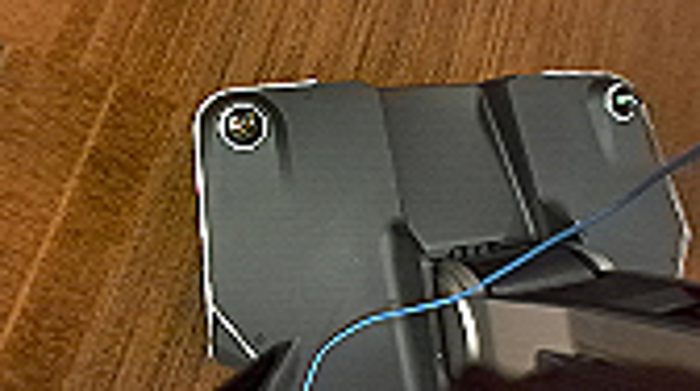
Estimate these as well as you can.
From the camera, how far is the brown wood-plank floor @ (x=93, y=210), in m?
about 0.649 metres
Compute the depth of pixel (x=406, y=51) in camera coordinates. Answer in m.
about 0.809 metres
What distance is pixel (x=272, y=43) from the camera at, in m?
about 0.747 metres
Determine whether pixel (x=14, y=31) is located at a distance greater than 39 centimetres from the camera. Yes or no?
yes
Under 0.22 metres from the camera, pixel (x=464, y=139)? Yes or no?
no
